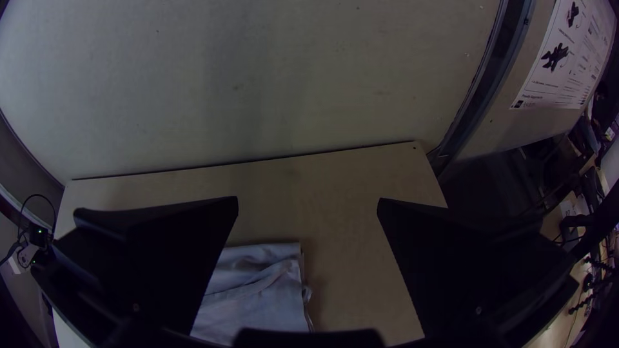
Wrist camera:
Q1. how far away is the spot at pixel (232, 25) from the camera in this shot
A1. Its depth is about 10.4 in.

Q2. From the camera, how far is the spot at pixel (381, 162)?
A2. It's about 18.3 in away.

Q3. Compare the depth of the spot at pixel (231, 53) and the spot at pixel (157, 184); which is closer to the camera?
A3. The nearer one is the spot at pixel (231, 53).

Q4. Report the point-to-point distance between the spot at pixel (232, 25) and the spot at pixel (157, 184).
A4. Approximately 16.0 in.

